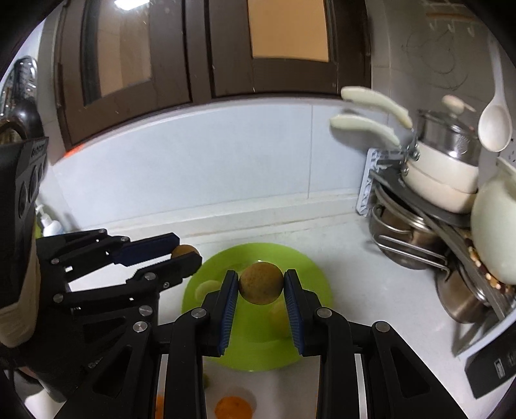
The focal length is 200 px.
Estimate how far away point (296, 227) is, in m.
0.424
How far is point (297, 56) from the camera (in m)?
0.303
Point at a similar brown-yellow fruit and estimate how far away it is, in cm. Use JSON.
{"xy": [260, 284], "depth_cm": 11.0}
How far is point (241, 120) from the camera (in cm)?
30.8
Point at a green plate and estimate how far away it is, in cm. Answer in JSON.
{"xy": [258, 346], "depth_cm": 22.3}
